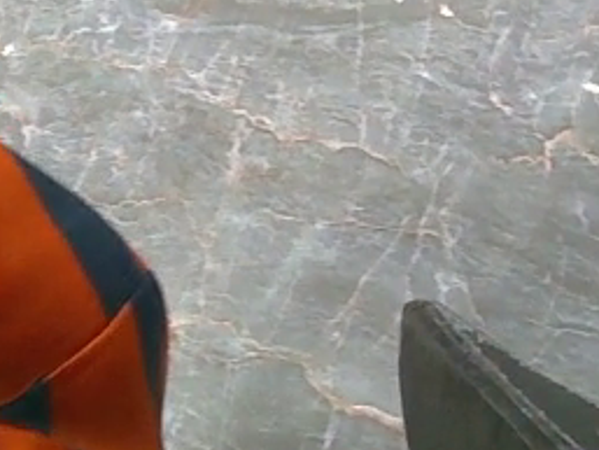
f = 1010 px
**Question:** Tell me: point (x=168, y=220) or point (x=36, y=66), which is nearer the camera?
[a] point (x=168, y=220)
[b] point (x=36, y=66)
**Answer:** [a] point (x=168, y=220)

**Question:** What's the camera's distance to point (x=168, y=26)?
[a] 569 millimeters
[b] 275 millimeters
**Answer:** [b] 275 millimeters

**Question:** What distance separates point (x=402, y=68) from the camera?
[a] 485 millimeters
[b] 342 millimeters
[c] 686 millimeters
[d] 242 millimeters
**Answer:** [d] 242 millimeters

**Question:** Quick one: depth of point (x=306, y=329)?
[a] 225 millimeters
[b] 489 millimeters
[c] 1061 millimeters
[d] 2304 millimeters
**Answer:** [a] 225 millimeters

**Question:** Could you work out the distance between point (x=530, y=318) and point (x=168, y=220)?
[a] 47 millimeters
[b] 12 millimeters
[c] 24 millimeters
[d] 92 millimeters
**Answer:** [d] 92 millimeters

